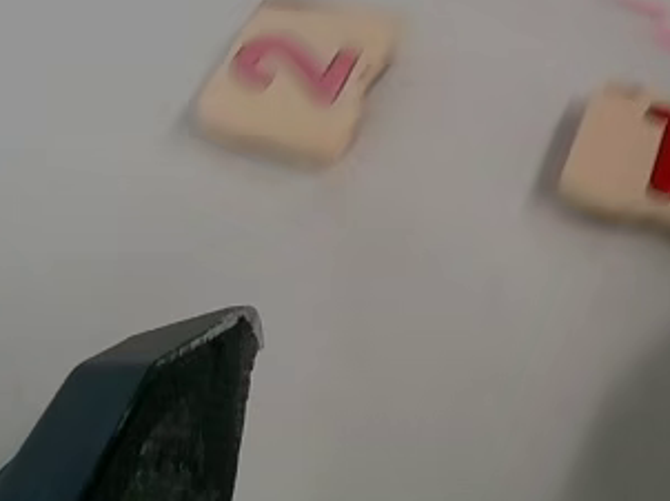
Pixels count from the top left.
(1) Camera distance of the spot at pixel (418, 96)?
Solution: 6.2in
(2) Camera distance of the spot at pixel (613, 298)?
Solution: 5.0in
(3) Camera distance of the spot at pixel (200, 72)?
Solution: 6.4in
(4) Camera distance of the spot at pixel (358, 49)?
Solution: 6.3in
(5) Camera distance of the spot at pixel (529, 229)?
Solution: 5.4in
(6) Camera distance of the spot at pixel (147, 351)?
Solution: 3.3in
